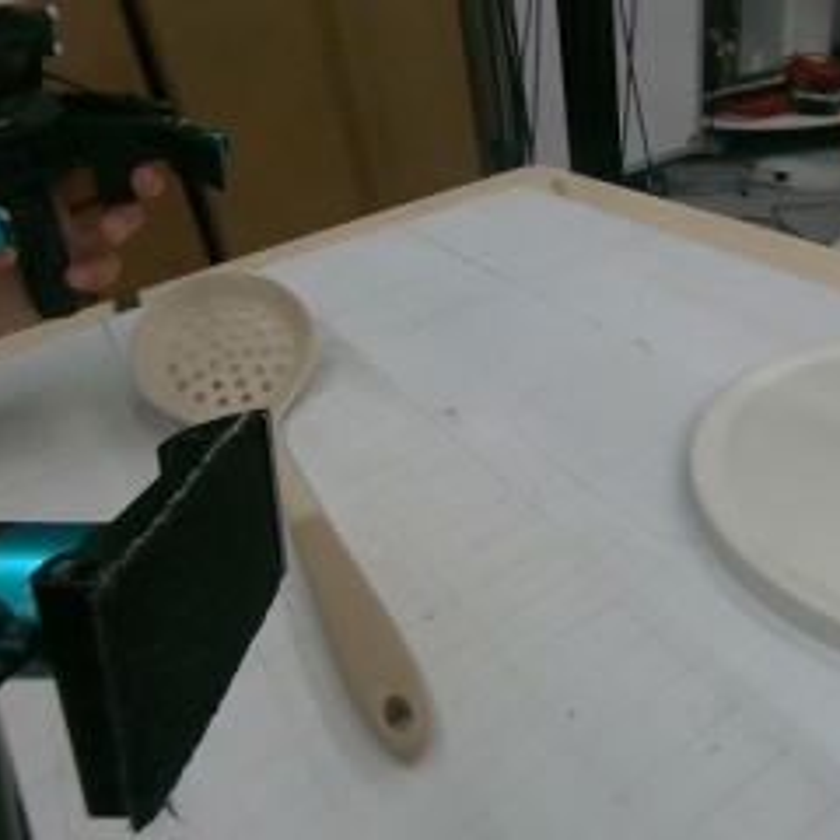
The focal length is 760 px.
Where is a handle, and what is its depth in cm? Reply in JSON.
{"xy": [376, 670], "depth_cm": 25.0}
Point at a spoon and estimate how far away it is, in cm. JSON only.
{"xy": [222, 334], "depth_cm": 46.0}
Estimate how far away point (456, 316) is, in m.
0.500
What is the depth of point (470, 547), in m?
0.315
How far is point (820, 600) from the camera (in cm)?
25.4
